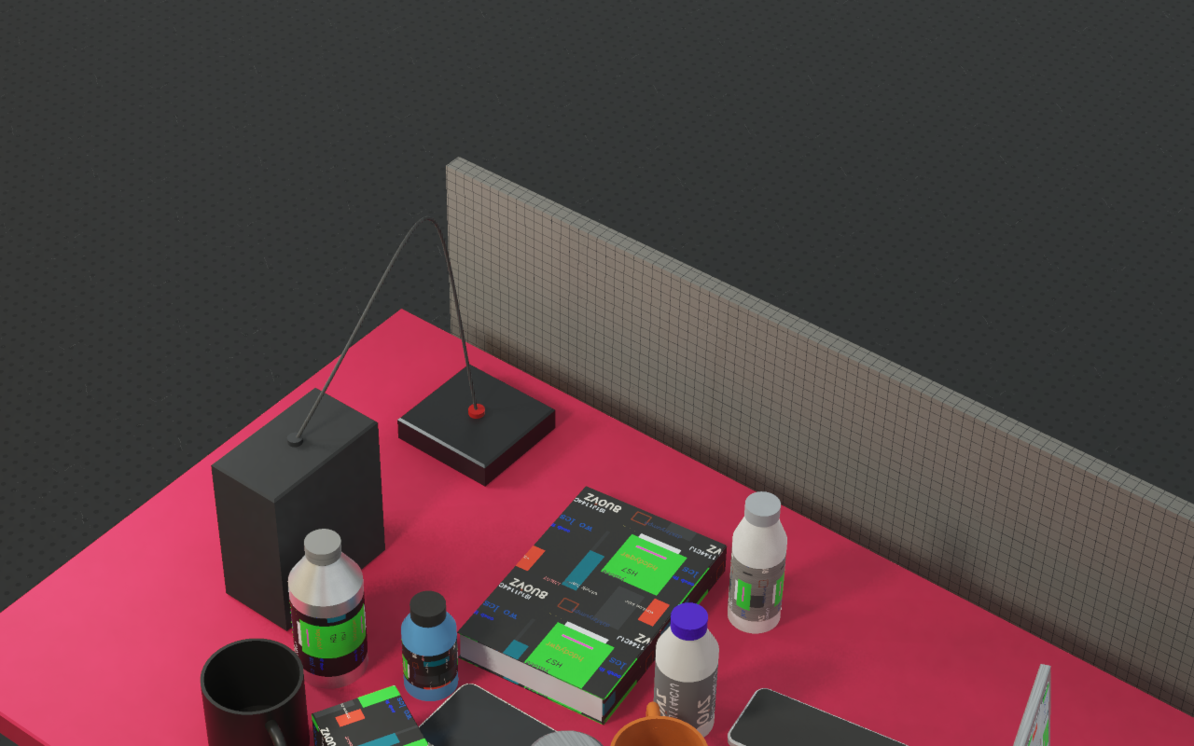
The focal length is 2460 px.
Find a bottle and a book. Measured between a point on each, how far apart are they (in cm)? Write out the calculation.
Bottle: pixel (757, 566), depth ~ 208.6 cm
Book: pixel (590, 603), depth ~ 212.0 cm
Difference across the image ~ 14.6 cm
Depth difference = 212.0 - 208.6 = 3.4 cm
Distance = sqrt(difference across the image**2 + depth difference**2) = sqrt(14.6**2 + 3.4**2) = 15.0 cm
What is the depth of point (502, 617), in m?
2.106
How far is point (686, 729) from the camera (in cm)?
195.7
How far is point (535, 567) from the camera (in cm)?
215.2
